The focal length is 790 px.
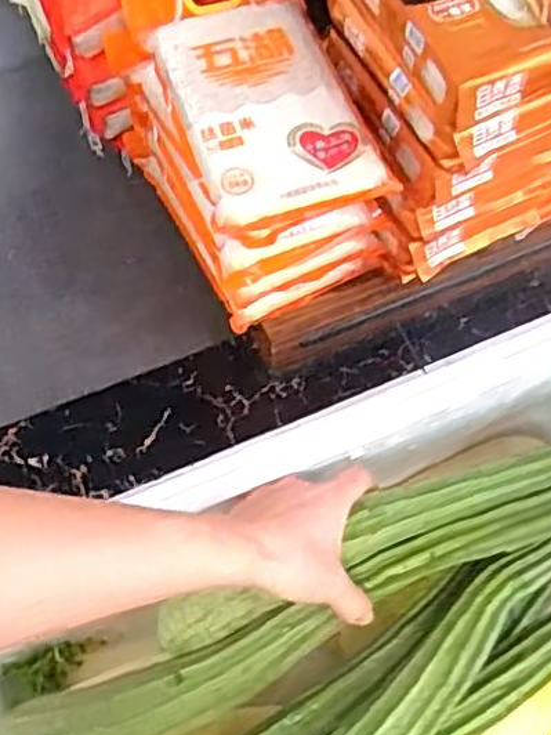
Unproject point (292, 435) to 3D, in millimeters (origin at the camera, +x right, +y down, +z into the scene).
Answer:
(12, 51, 594)

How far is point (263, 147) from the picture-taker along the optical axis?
3.583 feet

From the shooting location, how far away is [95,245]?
155.5 centimetres

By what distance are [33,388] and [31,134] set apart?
531 millimetres

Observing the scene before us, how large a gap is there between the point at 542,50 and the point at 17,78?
3.688 feet

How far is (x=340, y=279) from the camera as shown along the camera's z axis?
133.7 centimetres

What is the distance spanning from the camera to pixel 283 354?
1.447m

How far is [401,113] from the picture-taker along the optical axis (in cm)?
114.9

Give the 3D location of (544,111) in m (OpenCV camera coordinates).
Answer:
(0.377, -0.359, 1.103)

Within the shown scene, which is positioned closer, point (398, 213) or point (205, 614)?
point (205, 614)

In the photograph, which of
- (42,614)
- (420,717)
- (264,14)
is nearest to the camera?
(42,614)

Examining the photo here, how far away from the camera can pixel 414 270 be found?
1.297m

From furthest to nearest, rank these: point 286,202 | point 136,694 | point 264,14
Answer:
point 264,14, point 286,202, point 136,694

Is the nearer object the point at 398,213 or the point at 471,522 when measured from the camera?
the point at 471,522

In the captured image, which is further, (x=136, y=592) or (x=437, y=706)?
(x=437, y=706)

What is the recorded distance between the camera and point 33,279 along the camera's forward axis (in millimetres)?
1590

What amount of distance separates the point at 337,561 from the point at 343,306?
0.898m

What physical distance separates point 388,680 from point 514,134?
2.708 feet

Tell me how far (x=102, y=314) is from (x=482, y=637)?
3.744 feet

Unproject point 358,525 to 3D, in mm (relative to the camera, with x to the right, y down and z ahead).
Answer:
(56, 106, 535)

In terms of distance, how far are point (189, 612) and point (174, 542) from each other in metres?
0.130

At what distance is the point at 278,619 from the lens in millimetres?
544

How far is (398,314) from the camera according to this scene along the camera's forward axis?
4.703ft
